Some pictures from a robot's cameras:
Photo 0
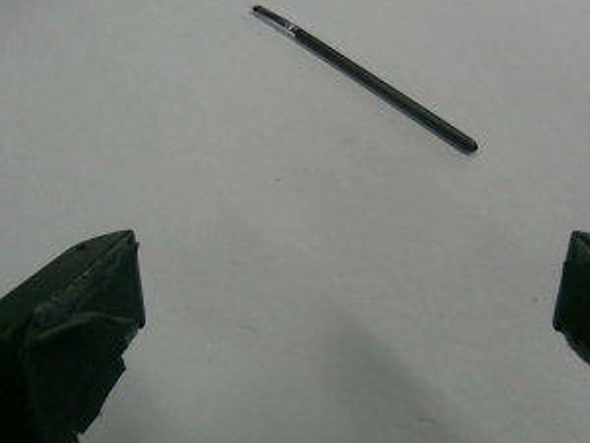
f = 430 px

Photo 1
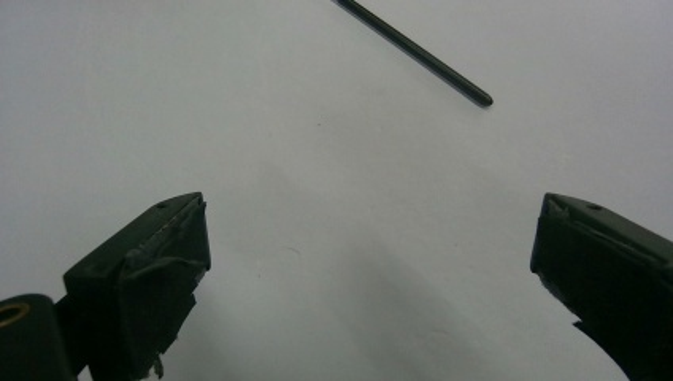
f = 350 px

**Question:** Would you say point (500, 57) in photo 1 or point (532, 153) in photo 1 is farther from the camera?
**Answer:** Point (500, 57) in photo 1 is more distant.

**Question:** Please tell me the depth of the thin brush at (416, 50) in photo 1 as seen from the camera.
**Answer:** Estimated at 20 centimeters.

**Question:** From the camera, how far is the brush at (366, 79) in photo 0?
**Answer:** About 22 centimeters.

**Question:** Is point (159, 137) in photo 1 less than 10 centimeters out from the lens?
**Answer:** No.

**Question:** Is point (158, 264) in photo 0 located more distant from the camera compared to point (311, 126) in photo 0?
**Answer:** No.

